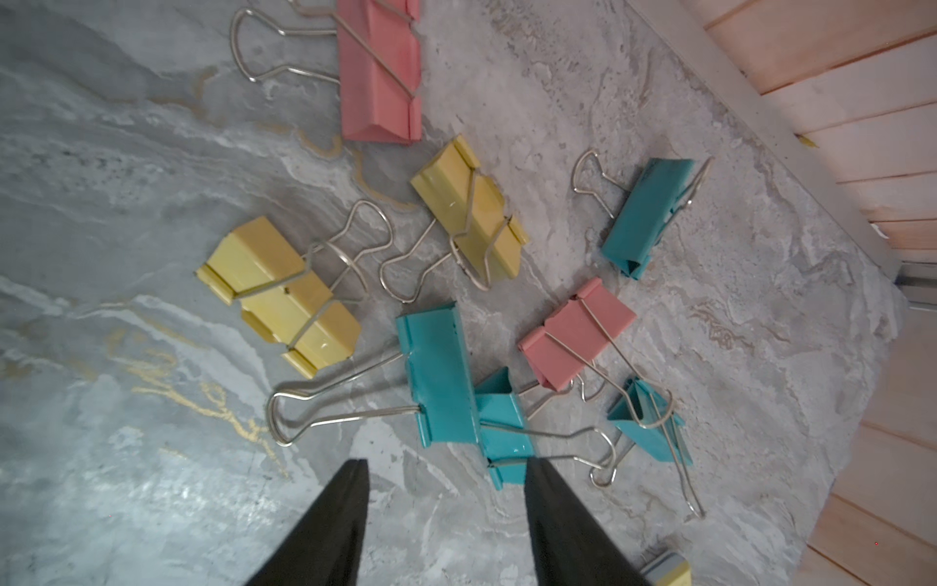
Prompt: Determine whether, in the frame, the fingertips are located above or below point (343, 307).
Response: Below

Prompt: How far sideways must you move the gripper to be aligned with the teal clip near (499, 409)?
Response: Right 2.0cm

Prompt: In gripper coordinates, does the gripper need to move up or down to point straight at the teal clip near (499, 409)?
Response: Down

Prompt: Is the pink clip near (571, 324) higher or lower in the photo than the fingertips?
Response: Higher

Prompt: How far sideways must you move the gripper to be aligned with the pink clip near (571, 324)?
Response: Right 5.6cm

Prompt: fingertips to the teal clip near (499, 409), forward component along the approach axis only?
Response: 4.3cm

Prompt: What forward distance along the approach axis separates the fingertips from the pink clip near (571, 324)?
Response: 7.0cm

